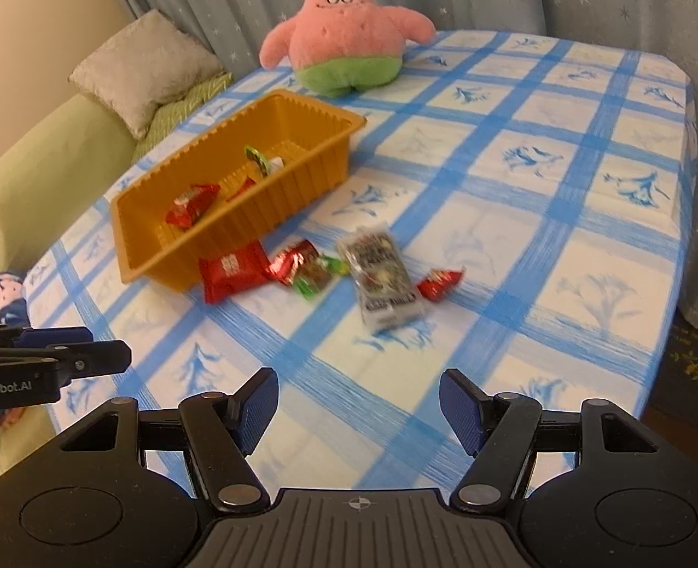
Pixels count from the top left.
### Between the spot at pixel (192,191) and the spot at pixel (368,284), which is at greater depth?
the spot at pixel (192,191)

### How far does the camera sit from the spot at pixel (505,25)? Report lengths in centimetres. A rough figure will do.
roughly 59 cm

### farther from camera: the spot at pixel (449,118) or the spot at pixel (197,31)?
the spot at pixel (197,31)

